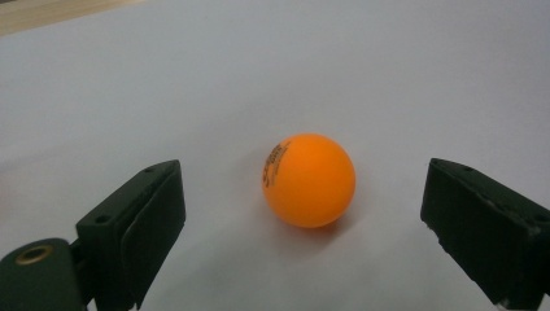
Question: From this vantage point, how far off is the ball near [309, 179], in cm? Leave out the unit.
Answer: 10.6

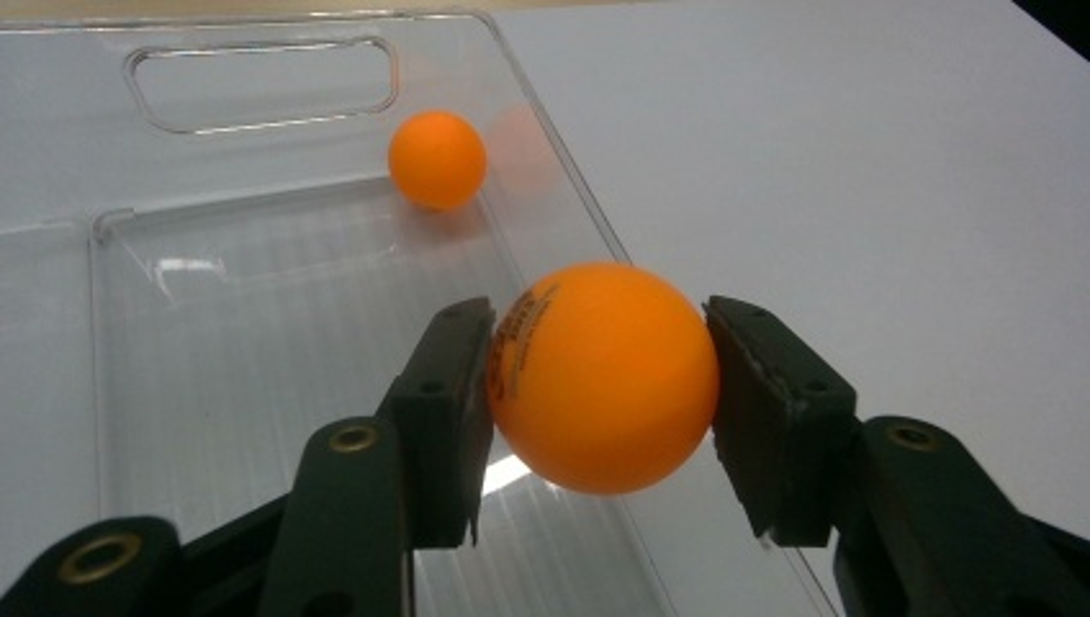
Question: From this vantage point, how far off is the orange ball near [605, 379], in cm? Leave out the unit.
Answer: 7.1

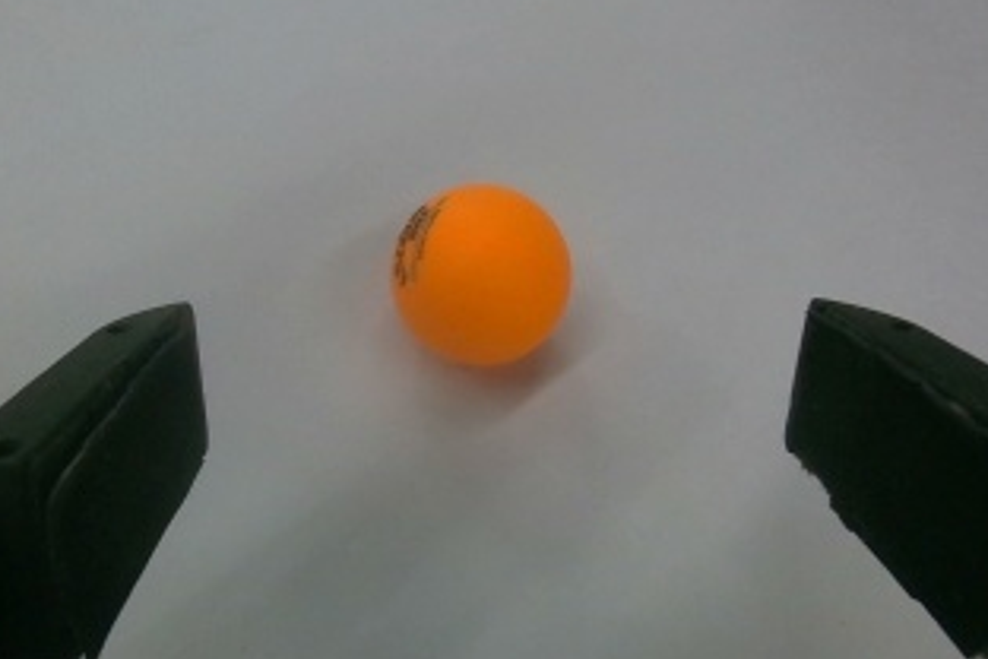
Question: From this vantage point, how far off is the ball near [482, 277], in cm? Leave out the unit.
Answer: 13.8

